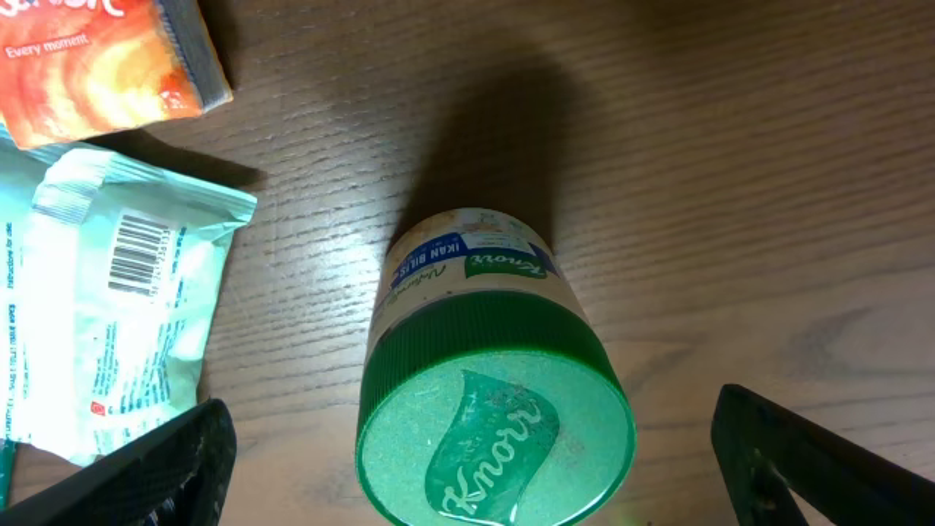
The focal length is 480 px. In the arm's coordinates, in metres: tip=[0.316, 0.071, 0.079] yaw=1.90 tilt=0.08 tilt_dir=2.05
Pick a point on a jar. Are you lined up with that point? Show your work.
Jar: pixel (494, 364)
Where the gripper would land: (460, 412)
Offset right in the picture ≈ 0.007 m
Offset up in the picture ≈ 0.012 m
Picture right, in the arm's axes = (cos(yaw), sin(yaw)) = (cos(1.90), sin(1.90)) = (-0.323, 0.946)
Picture up, in the arm's axes = (-sin(yaw), cos(yaw)) = (-0.946, -0.323)
Move = offset right × picture right + offset up × picture up = 0.007 × (-0.323, 0.946) + 0.012 × (-0.946, -0.323) = (-0.014, 0.003) m
Target = tip + move = (0.316, 0.071) + (-0.014, 0.003) = (0.302, 0.074) m
Distance to move = √((-0.014)² + 0.003²) = 0.014 m
Lined up (within 0.02 m)? 0.014 < 0.02, so yes
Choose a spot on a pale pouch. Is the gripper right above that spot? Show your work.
Pale pouch: pixel (101, 344)
Where the gripper would land: (460, 412)
Offset right in the picture ≈ -0.111 m
Offset up in the picture ≈ -0.015 m (measured in the arm's xy plane; from this camera angle, the point appears above the landing spot)
Picture right, in the arm's axes = (cos(yaw), sin(yaw)) = (cos(1.90), sin(1.90)) = (-0.323, 0.946)
Picture up, in the arm's axes = (-sin(yaw), cos(yaw)) = (-0.946, -0.323)
Move = offset right × picture right + offset up × picture up = -0.111 × (-0.323, 0.946) + (-0.015) × (-0.946, -0.323) = (0.050, -0.100) m
Target = tip + move = (0.316, 0.071) + (0.050, -0.100) = (0.366, -0.029) m
Distance to move = √(0.050² + (-0.100)²) = 0.112 m
Lined up (within 0.02 m)? 0.112 ≥ 0.02, so no
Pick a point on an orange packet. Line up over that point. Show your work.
Orange packet: pixel (101, 59)
Where the gripper would land: (460, 412)
Offset right in the picture ≈ -0.083 m
Offset up in the picture ≈ 0.069 m
Picture right, in the arm's axes = (cos(yaw), sin(yaw)) = (cos(1.90), sin(1.90)) = (-0.323, 0.946)
Picture up, in the arm's axes = (-sin(yaw), cos(yaw)) = (-0.946, -0.323)
Move = offset right × picture right + offset up × picture up = -0.083 × (-0.323, 0.946) + 0.069 × (-0.946, -0.323) = (-0.038, -0.101) m
Target = tip + move = (0.316, 0.071) + (-0.038, -0.101) = (0.278, -0.030) m
Distance to move = √((-0.038)² + (-0.101)²) = 0.108 m
Lined up already (within 0.02 m)? 0.108 ≥ 0.02, so no
